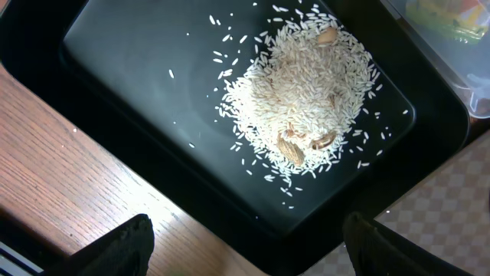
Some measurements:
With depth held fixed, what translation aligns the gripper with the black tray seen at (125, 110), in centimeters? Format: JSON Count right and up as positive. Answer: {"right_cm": -9.8, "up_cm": 0.4}
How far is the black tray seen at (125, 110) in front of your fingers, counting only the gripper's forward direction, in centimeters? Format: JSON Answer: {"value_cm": 12.0}
